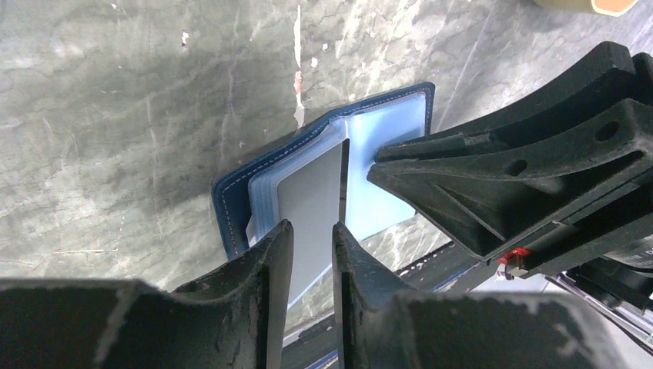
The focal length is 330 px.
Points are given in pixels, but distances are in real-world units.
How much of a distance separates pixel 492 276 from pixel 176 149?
1.570ft

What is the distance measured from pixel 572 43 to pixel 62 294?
38.7 centimetres

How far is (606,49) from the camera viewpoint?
0.133m

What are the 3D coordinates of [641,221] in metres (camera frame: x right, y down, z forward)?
(0.115, 0.013, 0.120)

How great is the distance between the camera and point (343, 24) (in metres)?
0.157

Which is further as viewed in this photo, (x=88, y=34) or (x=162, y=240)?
(x=162, y=240)

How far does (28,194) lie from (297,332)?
202mm

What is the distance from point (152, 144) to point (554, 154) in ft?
0.524

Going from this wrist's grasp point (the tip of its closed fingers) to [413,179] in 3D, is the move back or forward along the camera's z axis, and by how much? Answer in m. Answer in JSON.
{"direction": "forward", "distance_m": 0.031}

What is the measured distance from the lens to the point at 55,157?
11.7 centimetres

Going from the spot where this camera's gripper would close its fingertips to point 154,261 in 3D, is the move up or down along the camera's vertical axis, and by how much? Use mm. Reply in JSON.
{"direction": "down", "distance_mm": 19}

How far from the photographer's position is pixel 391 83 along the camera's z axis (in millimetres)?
192

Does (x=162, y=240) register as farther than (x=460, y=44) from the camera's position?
No

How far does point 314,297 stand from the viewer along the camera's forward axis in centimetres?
25.2

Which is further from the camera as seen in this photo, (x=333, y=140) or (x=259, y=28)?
(x=333, y=140)

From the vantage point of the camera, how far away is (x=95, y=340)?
0.100 feet

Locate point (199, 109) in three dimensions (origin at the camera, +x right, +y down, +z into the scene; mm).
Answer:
(-52, -32, 138)

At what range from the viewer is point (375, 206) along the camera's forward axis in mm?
228

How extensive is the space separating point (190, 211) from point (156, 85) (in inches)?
2.38

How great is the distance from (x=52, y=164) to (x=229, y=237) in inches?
3.23

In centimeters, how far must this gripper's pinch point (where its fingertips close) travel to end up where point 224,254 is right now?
6.3

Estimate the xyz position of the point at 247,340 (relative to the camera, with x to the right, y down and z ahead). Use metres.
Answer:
(-0.016, 0.033, 0.070)

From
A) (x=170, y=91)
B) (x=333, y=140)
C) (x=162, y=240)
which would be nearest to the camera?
(x=170, y=91)

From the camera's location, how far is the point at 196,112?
138 mm

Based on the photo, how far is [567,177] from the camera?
0.438 feet

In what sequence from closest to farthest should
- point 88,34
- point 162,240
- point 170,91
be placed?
point 88,34 → point 170,91 → point 162,240

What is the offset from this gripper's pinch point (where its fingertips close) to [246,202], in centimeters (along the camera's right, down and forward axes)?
(-3.4, -0.9, 2.1)
